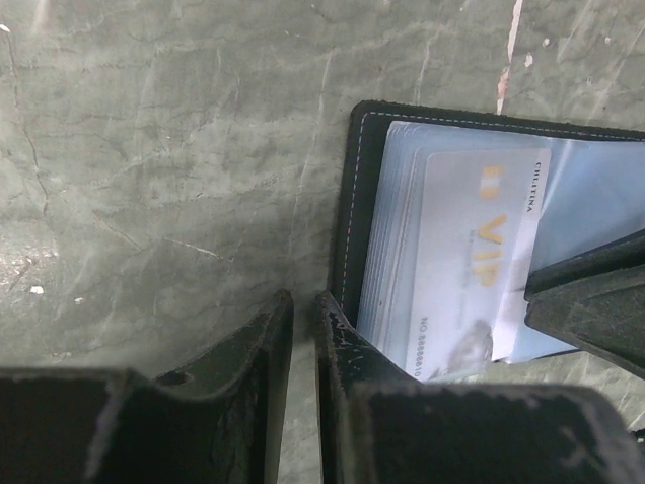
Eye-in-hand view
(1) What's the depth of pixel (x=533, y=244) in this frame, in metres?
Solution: Roughly 0.168 metres.
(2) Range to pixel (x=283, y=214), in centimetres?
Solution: It's 14.2 centimetres away.
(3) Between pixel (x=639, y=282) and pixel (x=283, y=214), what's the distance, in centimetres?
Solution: Straight line: 11.4 centimetres.
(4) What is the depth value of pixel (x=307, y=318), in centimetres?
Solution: Somewhere near 15.4 centimetres.
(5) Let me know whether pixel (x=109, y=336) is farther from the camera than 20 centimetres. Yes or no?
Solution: no
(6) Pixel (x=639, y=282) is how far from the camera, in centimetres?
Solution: 13.6 centimetres, roughly.
